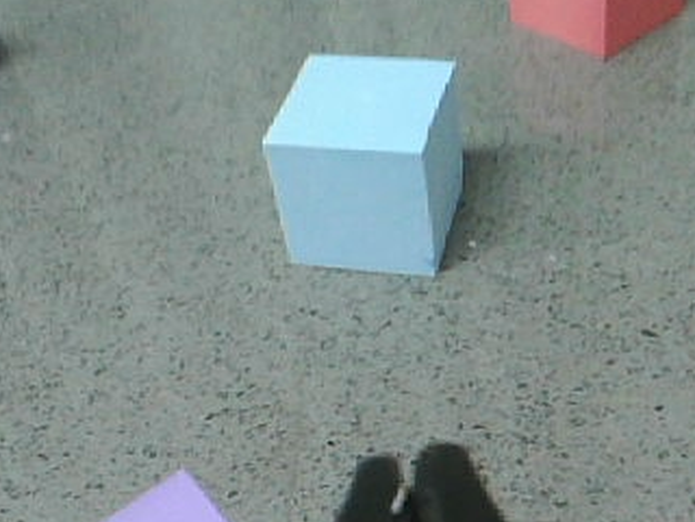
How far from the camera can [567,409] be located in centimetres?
35.2

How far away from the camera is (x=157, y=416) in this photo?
0.376 metres

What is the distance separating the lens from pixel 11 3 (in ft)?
2.058

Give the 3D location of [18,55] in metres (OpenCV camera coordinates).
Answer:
(-0.175, -0.110, 0.582)

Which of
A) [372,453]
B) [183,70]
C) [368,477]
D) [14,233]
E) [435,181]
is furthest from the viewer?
[183,70]

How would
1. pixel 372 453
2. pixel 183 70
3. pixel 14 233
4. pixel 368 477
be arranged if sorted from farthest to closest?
1. pixel 183 70
2. pixel 14 233
3. pixel 372 453
4. pixel 368 477

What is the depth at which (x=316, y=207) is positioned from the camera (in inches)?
15.75

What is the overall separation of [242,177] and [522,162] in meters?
0.123

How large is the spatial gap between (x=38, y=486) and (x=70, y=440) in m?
0.019

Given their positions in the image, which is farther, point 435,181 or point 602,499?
point 435,181

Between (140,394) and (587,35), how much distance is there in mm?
271

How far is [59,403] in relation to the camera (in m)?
0.387

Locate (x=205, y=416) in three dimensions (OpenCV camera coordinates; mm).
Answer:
(-49, 53, 373)

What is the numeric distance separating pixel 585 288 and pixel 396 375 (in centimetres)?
7.9

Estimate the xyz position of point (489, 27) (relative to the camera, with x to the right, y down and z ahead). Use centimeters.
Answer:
(7.2, -11.9, 54.0)

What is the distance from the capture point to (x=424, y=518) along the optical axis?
0.096 meters

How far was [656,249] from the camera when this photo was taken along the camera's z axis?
40.3cm

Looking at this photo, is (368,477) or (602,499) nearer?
(368,477)

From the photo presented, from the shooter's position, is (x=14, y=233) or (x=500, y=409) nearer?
(x=500, y=409)

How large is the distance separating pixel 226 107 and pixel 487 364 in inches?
8.30

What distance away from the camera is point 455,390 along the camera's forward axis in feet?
1.199

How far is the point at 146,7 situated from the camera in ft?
1.981

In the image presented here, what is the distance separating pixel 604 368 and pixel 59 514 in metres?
0.186
